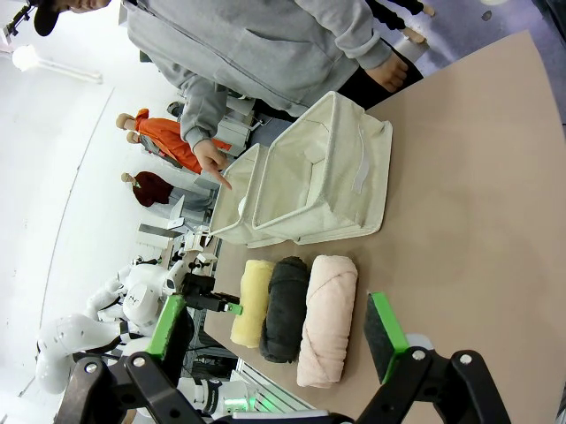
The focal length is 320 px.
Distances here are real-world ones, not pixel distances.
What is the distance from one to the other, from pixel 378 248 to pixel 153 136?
2508 millimetres

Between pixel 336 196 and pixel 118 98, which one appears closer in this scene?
pixel 336 196

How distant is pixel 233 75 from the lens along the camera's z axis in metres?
0.726

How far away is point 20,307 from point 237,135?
406.4cm

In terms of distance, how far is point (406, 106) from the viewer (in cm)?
53.2

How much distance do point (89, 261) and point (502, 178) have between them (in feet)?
15.665

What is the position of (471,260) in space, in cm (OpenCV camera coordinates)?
(23.0, 5.1, 34.5)

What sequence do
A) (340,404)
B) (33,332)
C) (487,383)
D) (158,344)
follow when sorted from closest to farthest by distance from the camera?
(487,383) < (158,344) < (340,404) < (33,332)

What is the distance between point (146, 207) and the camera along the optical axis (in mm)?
4650

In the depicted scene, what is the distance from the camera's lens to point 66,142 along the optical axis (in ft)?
13.197

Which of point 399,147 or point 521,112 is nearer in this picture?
point 521,112

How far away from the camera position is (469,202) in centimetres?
37.1

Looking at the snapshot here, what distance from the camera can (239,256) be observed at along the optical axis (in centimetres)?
106.5

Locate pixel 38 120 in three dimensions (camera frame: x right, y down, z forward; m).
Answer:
(-3.799, -1.512, 3.761)

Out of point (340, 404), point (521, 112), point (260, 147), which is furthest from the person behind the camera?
point (260, 147)

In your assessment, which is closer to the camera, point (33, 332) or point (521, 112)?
point (521, 112)

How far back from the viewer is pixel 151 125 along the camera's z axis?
2.479 m

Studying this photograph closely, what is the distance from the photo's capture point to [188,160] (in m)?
2.694

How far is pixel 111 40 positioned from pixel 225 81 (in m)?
4.286

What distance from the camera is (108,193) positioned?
14.195 feet

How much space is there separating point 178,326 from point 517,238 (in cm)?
35.4

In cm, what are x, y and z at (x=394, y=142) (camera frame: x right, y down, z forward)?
(19.7, -13.5, 53.9)

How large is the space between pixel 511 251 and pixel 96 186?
501.1 centimetres
